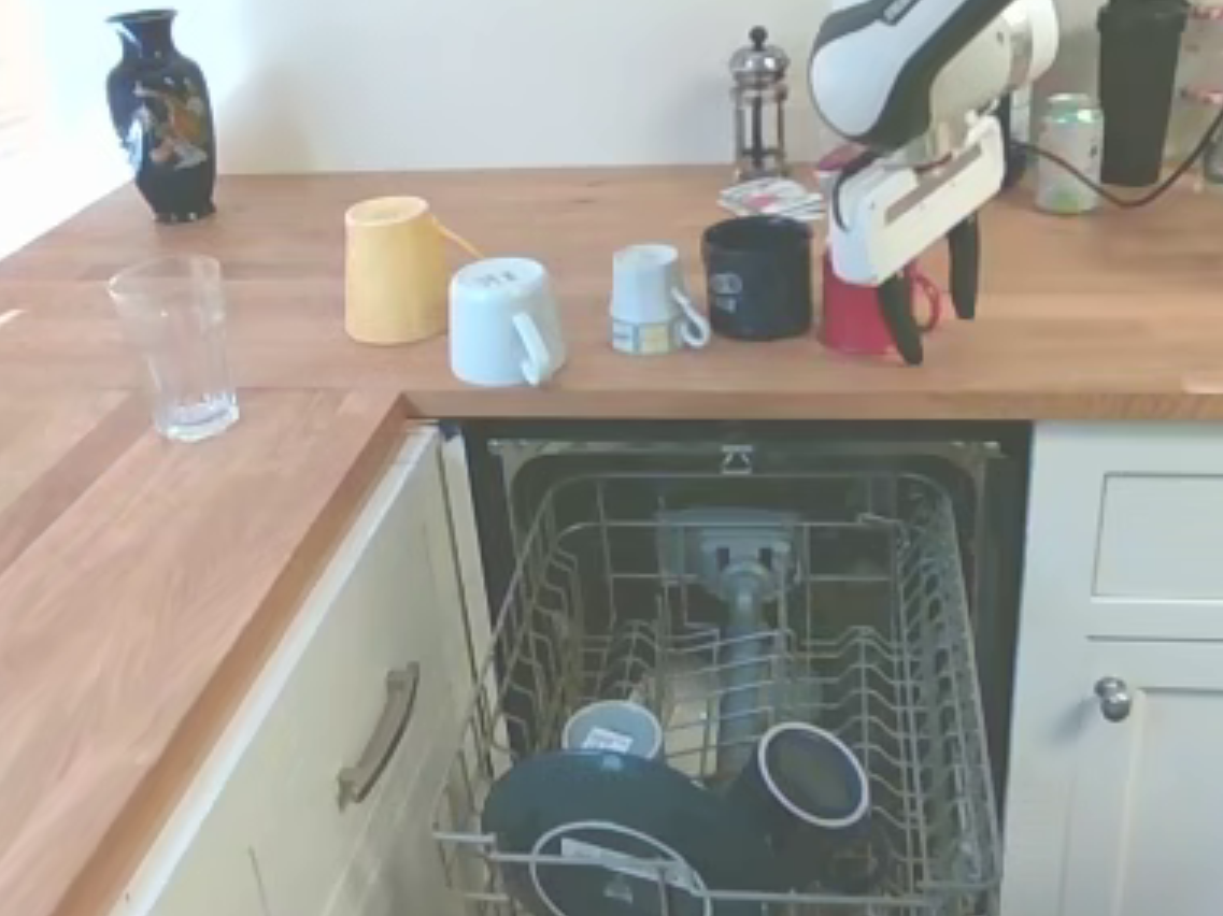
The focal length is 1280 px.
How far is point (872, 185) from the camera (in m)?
0.947
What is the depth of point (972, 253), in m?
1.064
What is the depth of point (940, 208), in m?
1.008
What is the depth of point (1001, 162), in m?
1.057
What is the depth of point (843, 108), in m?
0.832
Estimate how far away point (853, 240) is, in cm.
95.3
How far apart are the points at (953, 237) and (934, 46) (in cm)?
32.5
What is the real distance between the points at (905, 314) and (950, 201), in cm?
9.6
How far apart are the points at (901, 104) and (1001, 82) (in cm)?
9.1
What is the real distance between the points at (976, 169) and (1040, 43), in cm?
19.5
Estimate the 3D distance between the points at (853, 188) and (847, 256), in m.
0.051
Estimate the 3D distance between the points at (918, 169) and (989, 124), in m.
0.094
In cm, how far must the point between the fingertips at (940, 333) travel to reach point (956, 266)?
5.8
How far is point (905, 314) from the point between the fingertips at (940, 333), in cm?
7.2
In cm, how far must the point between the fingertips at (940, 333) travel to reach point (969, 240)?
8.1
